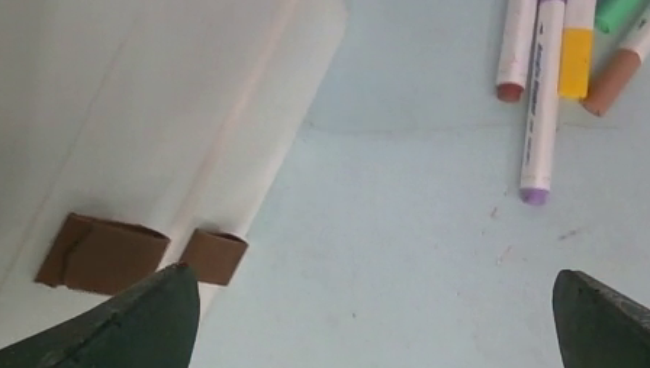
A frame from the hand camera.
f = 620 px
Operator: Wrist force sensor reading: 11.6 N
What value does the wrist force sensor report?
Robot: The wrist force sensor reports 11.6 N.
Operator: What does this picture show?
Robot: A pale surface holds several markers or crayons at the upper right and a white sheet-like object with brown pieces on the left, with dark gripper fingers at the lower edges.
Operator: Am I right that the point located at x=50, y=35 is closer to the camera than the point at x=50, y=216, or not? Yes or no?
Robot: Yes
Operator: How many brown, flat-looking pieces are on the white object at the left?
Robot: There are two brown pieces.
